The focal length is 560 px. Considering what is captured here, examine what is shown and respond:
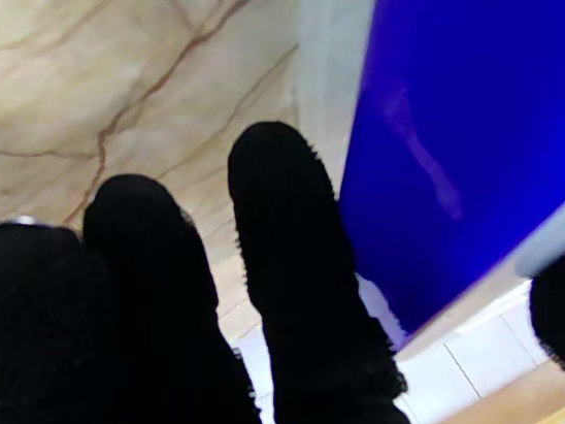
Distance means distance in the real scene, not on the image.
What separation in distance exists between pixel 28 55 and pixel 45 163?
3.5 cm

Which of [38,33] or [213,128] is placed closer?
[38,33]

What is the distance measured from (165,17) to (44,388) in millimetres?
78

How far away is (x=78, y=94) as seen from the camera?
12.0cm

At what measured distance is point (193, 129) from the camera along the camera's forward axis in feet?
0.50

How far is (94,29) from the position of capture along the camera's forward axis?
10.9 centimetres

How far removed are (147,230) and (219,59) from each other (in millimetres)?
55

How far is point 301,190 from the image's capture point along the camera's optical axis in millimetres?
105

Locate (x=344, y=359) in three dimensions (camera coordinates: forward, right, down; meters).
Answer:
(0.098, 0.011, 0.026)

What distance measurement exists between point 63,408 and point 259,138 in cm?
6.1

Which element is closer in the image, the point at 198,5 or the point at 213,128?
the point at 198,5

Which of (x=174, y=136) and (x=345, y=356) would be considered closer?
(x=345, y=356)

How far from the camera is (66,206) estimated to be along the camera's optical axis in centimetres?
15.3

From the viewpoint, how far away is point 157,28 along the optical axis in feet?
0.38

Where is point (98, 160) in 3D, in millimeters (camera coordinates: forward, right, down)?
(143, -48, -13)

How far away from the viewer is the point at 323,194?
10.7cm

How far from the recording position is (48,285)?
0.08 m
